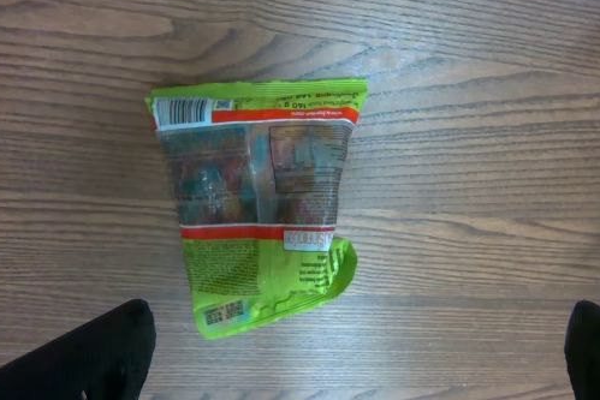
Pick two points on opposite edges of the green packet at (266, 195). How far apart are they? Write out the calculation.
Real size: about 15.9 cm
Edges: (255, 83), (280, 317)
Size in pixels = sqrt((280 - 255)^2 + (317 - 83)^2) = 235 px
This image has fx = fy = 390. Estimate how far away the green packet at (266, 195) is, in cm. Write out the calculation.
Depth = focal length * real size / size in pixels = 390 * 15.9 / 235 = 26.4 cm
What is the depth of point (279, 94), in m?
0.26
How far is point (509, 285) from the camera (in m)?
0.34
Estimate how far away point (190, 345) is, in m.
0.31
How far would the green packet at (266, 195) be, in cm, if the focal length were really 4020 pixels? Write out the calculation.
Depth = focal length * real size / size in pixels = 4020 * 15.9 / 235 = 272.0 cm
